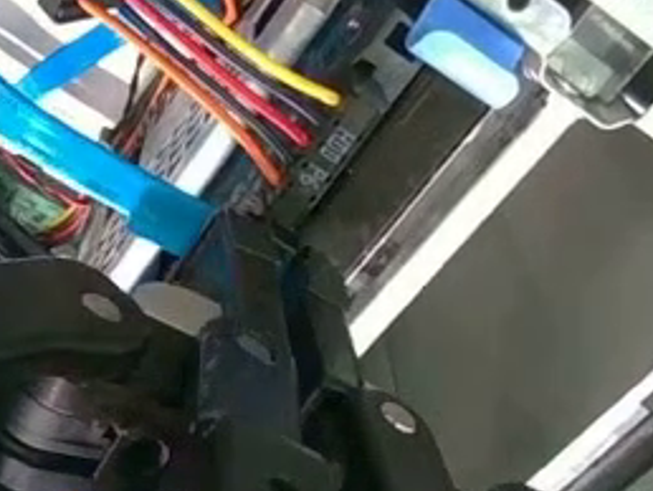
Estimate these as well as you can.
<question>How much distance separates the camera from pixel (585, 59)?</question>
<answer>15.7 cm.</answer>
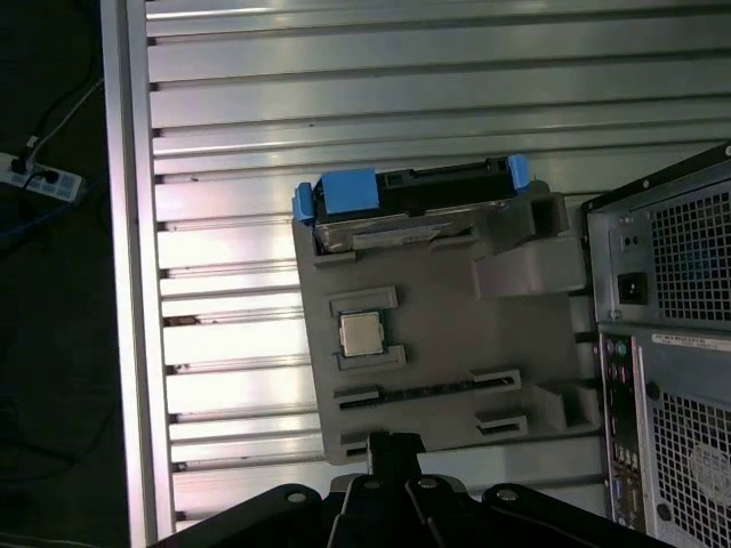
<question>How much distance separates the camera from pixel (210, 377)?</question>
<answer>37.3 cm.</answer>
